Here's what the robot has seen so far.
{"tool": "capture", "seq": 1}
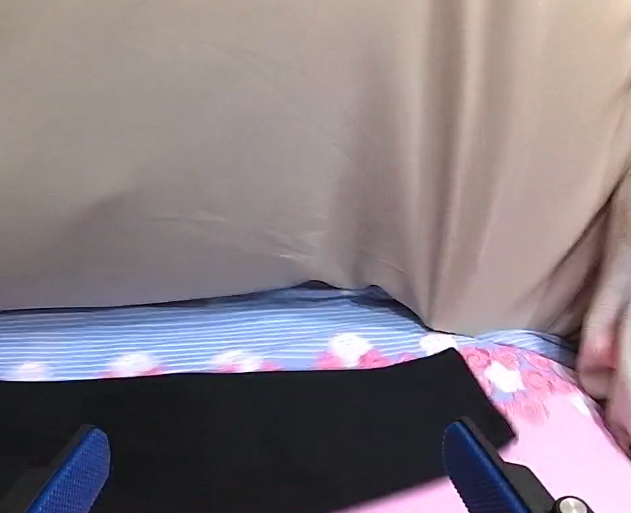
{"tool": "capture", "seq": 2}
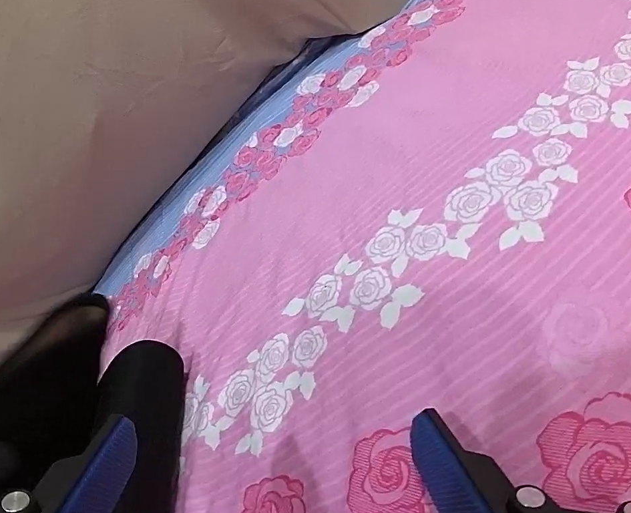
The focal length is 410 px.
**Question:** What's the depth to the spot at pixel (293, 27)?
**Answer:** 42.8 centimetres

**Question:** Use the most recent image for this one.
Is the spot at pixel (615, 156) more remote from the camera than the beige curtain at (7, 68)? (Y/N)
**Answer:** N

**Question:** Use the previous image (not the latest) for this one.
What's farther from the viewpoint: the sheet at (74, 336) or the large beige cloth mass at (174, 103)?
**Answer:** the sheet

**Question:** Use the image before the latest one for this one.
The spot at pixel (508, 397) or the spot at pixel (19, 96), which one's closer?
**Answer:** the spot at pixel (19, 96)

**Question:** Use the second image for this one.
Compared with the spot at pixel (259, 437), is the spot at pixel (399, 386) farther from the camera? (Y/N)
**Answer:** N

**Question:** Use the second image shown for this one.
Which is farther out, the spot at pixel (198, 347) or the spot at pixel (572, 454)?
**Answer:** the spot at pixel (198, 347)

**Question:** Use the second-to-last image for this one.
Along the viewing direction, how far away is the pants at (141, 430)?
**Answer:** 24.4 centimetres

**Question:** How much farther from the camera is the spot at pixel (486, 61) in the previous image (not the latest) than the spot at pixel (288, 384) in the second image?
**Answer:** 10.6 centimetres

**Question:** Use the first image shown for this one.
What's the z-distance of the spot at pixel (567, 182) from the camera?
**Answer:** 34.2 centimetres

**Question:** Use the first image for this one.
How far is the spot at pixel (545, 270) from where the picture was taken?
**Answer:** 38.3 centimetres

